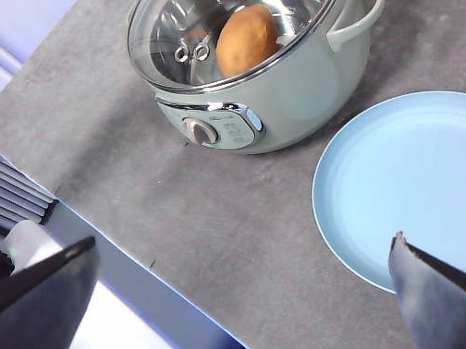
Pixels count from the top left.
left or right for the light blue plate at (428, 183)
A. right
B. left
-> A. right
What does the arm have to do, in the gripper's frame, to bring its fingertips to the orange-brown potato?
A. 0.0 inches right, 1.6 inches down, 13.4 inches forward
B. 0.0 inches right, 1.6 inches up, 13.4 inches forward
-> B. 0.0 inches right, 1.6 inches up, 13.4 inches forward
If I wanted my jaws lined up with the pale green steamer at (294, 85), how far would I slide sideways?
A. 1.8 inches left
B. 1.8 inches right
-> B. 1.8 inches right
